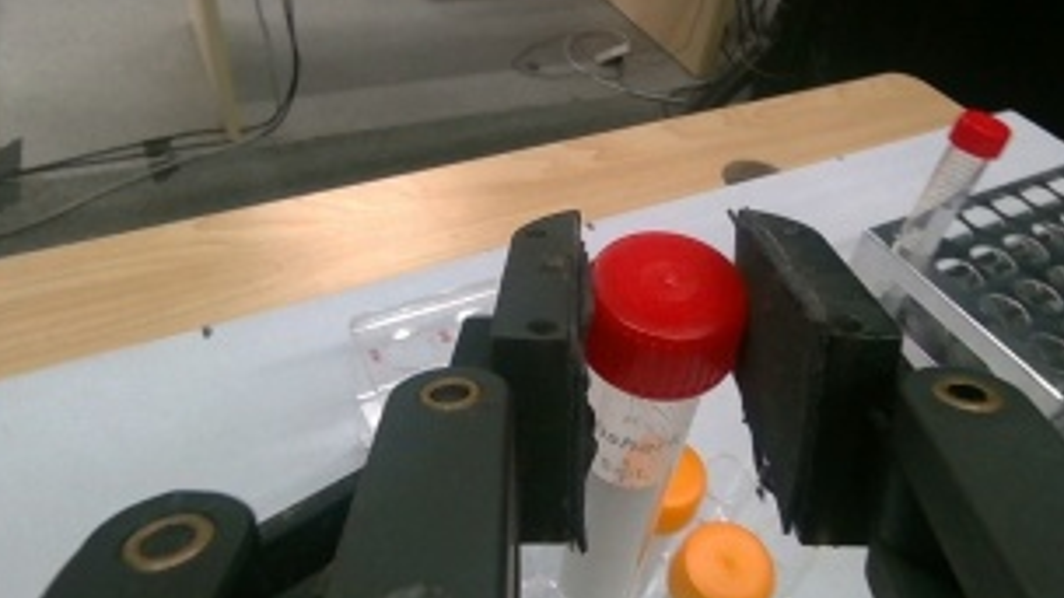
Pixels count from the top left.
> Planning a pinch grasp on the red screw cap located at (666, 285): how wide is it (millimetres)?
19
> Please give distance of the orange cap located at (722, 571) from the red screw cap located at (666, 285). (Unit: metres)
0.086
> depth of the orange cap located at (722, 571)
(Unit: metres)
0.155
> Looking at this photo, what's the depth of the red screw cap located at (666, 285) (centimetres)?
9.8
